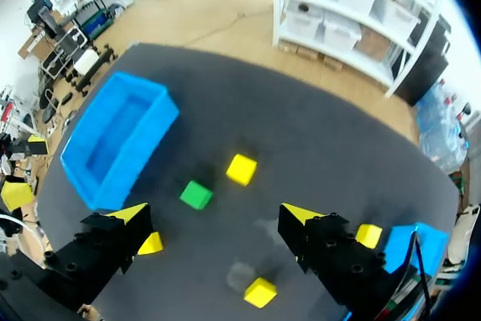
From the image, the width of the yellow cube at pixel <241, 171> is estimated at 3 cm.
The yellow cube at pixel <241, 171> appears at a camera distance of 23 cm.
The green cube at pixel <196, 196> sits 23 cm from the camera.
